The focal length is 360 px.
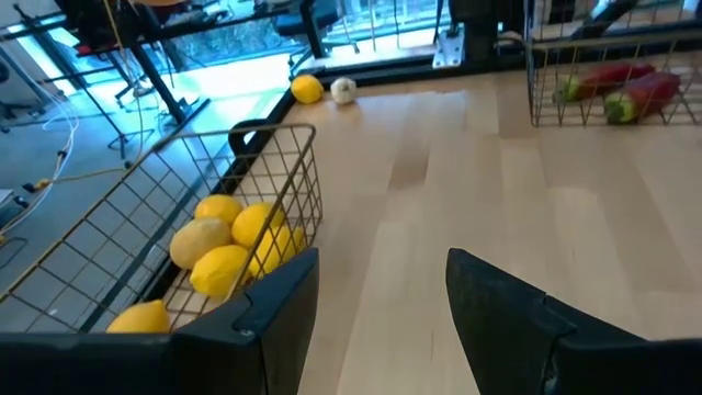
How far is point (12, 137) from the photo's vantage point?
3656mm

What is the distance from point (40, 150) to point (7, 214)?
120.7 centimetres

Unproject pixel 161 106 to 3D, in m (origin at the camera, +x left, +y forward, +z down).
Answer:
(1.816, 3.328, -0.886)

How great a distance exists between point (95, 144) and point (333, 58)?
10.303 ft

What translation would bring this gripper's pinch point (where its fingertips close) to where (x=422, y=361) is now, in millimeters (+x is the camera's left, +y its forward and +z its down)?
(-48, 187, 116)

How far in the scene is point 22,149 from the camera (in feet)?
10.972

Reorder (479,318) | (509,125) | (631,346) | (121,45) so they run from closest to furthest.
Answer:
(631,346) → (479,318) → (509,125) → (121,45)

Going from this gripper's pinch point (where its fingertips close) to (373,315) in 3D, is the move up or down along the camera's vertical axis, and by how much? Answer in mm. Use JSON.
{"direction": "down", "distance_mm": 90}

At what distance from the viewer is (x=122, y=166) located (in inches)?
103.86

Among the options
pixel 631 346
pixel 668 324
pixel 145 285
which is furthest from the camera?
pixel 145 285

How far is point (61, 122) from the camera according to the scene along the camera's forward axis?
3.670m

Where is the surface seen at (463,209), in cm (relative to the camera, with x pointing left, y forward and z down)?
(-12.6, 41.0, 0.9)

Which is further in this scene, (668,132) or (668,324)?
(668,132)

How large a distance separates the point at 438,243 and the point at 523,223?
9.3cm

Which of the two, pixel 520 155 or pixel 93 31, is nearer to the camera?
pixel 520 155

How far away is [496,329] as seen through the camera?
0.076 m

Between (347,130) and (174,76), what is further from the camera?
(174,76)

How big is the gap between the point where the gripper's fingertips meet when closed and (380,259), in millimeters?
281

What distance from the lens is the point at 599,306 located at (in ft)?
0.969

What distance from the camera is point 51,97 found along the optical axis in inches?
147.92

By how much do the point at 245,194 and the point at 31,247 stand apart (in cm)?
241.9

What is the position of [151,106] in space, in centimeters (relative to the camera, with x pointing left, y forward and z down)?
(193.9, 337.9, -90.0)

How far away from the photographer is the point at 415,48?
73.7cm

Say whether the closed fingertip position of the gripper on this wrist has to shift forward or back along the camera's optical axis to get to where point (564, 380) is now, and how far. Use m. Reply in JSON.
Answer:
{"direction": "back", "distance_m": 0.054}

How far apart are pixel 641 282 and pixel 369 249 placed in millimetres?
250

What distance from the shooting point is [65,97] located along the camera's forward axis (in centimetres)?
385.2

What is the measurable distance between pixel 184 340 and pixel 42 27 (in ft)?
13.674
